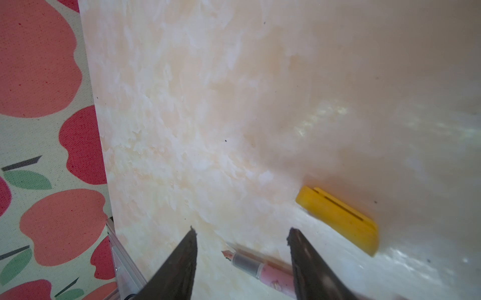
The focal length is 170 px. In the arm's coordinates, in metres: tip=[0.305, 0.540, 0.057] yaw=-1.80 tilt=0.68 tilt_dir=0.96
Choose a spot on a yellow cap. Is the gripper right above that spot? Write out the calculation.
Yellow cap: at (356, 227)
Spot straight below the gripper: (270, 206)
Gap right in the image: about 0.051 m
Gap up in the image: about 0.010 m, ignoring height (the point only appears below the landing spot because of the viewpoint)
Image right, in the arm's axes = (cos(yaw), sin(yaw)) = (cos(-1.80), sin(-1.80)) = (-0.227, -0.974)
Image up, in the arm's axes = (-sin(yaw), cos(yaw)) = (0.974, -0.227)
Move = gap right * image right + gap up * image up = 0.051 * (-0.227, -0.974) + 0.010 * (0.974, -0.227) = (-0.002, -0.052) m
Target = tip + move = (0.305, 0.540) + (-0.002, -0.052) = (0.303, 0.488) m
Length of the move = sqrt((-0.002)^2 + (-0.052)^2) = 0.052 m
Lined up (within 0.02 m)? 0.052 >= 0.02, so no
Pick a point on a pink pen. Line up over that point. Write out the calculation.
Pink pen: at (271, 276)
Spot straight below the gripper: (270, 206)
Gap right in the image: about 0.006 m
Gap up in the image: about -0.048 m
Image right, in the arm's axes = (cos(yaw), sin(yaw)) = (cos(-1.80), sin(-1.80)) = (-0.227, -0.974)
Image up, in the arm's axes = (-sin(yaw), cos(yaw)) = (0.974, -0.227)
Move = gap right * image right + gap up * image up = 0.006 * (-0.227, -0.974) + (-0.048) * (0.974, -0.227) = (-0.048, 0.005) m
Target = tip + move = (0.305, 0.540) + (-0.048, 0.005) = (0.257, 0.545) m
Length of the move = sqrt((-0.048)^2 + 0.005^2) = 0.048 m
Lined up before moving (within 0.02 m)? 0.048 >= 0.02, so no
